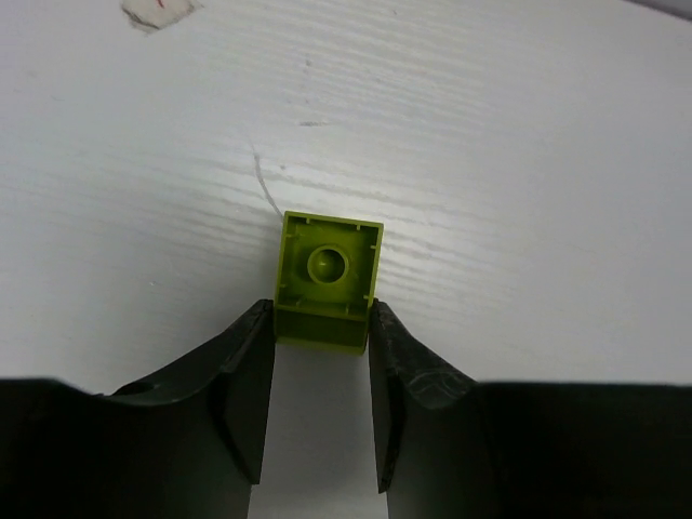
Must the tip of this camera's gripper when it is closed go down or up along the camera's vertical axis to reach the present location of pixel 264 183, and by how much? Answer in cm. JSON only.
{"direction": "up", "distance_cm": 4.6}

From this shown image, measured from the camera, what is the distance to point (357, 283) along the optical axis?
0.470ft

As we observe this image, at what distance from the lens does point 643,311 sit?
0.563 feet

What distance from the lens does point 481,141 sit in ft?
0.534

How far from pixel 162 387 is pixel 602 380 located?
0.582ft

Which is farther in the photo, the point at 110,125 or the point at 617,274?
the point at 617,274

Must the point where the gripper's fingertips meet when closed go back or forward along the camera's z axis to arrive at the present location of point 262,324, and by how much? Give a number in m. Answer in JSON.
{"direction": "back", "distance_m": 0.029}

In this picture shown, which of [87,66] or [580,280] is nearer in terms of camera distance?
[87,66]

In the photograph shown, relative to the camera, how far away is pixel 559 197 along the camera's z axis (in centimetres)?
16.6

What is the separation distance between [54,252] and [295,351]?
0.093 meters

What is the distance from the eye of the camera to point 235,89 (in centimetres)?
15.3

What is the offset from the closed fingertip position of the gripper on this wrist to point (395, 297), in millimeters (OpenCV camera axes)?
(27, -4, 12)

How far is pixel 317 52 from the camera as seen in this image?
15.5 centimetres

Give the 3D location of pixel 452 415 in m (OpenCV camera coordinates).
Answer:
(0.012, 0.016, 0.043)

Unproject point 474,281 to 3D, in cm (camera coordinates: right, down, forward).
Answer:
(5.3, 0.7, 16.4)

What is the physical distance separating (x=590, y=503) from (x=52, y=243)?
170mm

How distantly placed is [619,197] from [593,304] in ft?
0.145

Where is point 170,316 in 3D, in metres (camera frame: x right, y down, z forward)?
(-0.061, 0.019, 0.153)

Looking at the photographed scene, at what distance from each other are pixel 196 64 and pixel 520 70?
122mm

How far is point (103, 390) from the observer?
15.2 centimetres

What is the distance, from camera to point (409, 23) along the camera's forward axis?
0.520 feet

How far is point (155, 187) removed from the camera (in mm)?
152

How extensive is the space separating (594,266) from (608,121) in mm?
58

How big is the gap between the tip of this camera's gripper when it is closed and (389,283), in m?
0.029
